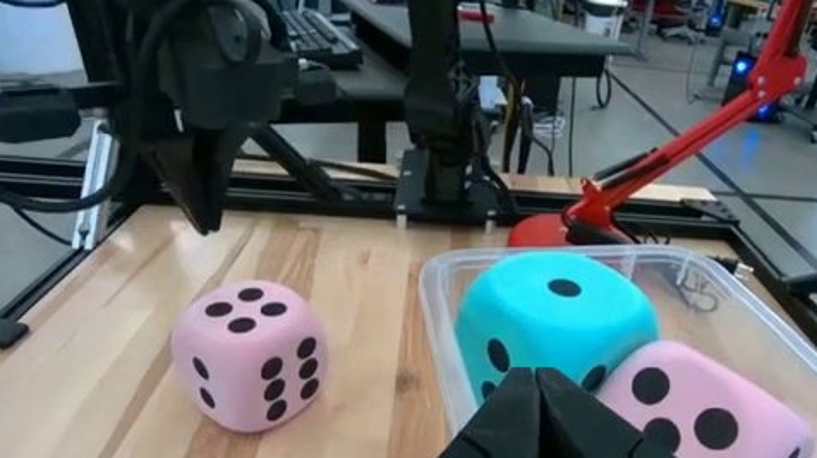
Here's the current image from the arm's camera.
Q1. Measuring x from the photo's centre, increasing to the right, is the pink die at pixel <249, 342>'s horizontal error negative or positive?
A1. negative

Q2. A sideways reach starts at the cyan die at pixel <555, 314> and ends at the pink die at pixel <249, 342>. Which image direction is that, right or left?
A2. left

